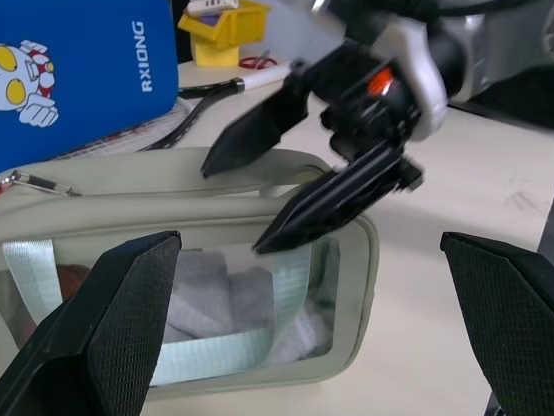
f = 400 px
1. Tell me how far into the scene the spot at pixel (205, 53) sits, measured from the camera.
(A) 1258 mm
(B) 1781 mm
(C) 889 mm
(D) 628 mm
C
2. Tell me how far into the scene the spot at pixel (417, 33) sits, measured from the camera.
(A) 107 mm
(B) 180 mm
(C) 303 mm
B
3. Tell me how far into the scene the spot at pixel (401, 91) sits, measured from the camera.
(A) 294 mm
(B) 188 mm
B
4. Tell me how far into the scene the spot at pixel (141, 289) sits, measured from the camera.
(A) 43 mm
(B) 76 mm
B
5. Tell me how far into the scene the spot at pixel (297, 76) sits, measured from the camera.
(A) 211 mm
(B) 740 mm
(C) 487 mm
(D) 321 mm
A
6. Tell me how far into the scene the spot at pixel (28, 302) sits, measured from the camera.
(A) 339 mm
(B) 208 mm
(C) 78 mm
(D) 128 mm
B
